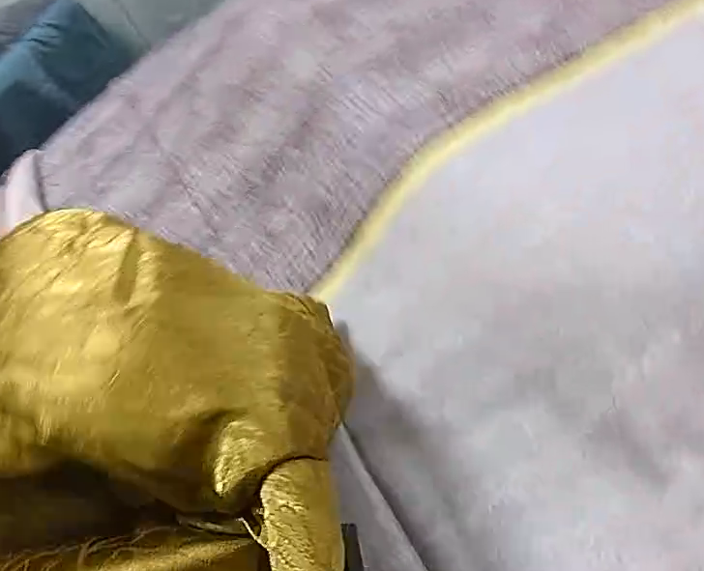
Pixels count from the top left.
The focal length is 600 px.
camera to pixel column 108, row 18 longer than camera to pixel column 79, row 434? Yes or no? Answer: Yes
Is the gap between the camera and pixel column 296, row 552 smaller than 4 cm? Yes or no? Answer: No
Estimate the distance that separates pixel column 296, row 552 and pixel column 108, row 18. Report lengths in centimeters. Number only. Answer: 145.4
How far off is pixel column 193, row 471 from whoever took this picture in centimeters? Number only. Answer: 11.0
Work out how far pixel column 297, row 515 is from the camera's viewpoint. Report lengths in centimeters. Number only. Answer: 9.9
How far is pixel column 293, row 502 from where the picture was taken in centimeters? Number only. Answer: 10.1
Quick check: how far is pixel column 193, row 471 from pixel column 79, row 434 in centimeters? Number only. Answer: 2.7
